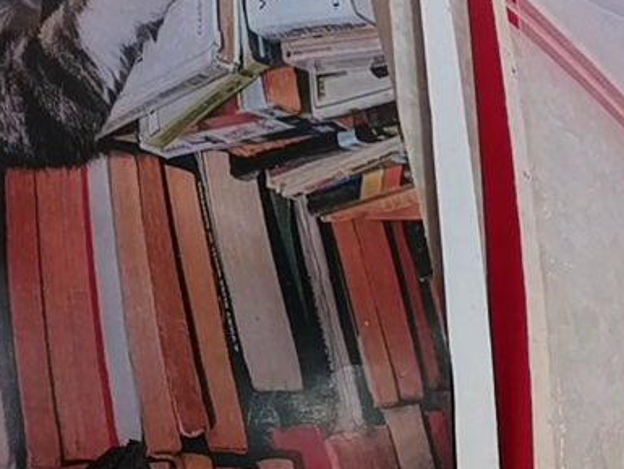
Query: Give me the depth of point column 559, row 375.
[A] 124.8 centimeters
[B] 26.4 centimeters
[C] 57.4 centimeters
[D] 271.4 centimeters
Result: B
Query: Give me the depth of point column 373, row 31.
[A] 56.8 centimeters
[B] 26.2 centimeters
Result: B
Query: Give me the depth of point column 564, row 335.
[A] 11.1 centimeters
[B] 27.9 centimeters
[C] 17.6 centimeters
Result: B
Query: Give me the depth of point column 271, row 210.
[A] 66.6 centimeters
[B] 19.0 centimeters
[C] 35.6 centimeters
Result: B
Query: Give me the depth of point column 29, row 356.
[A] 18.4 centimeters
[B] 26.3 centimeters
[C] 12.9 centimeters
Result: C
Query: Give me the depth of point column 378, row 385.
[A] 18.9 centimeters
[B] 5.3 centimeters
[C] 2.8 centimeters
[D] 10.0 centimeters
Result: A
